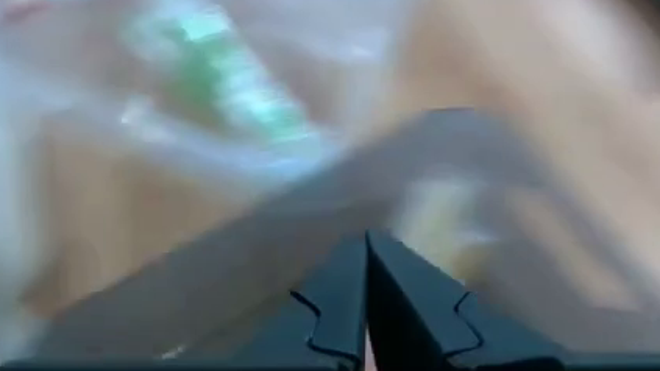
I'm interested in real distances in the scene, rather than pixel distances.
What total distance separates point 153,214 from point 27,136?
0.099 meters

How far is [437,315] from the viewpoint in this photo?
2.70 inches

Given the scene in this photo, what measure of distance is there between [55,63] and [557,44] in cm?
32.3

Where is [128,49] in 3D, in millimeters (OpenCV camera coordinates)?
(-131, -89, 327)

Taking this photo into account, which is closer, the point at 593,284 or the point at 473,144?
the point at 593,284

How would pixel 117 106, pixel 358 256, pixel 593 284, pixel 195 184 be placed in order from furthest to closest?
pixel 117 106
pixel 195 184
pixel 593 284
pixel 358 256

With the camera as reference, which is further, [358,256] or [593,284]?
[593,284]

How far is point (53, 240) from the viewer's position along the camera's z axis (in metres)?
0.267

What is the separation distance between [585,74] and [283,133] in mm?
188

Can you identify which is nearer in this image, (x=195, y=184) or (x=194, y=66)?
(x=195, y=184)

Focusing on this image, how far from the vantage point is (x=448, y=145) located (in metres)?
0.288

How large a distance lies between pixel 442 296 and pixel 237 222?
0.206 m

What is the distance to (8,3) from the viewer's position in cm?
34.9

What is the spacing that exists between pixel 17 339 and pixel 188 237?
0.092 metres

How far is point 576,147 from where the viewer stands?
0.287 meters

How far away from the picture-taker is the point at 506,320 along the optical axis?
6.8cm

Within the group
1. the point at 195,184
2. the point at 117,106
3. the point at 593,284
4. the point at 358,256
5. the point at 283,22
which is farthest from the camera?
the point at 283,22

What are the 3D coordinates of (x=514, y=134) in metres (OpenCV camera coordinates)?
(0.105, -0.029, 0.291)

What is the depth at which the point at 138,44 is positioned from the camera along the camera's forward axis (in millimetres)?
329

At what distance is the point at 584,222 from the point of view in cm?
26.6

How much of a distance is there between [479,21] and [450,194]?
13.2cm

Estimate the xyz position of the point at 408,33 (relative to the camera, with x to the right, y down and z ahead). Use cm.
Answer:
(5.1, -9.9, 32.7)

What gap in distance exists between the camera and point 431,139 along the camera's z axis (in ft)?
0.953
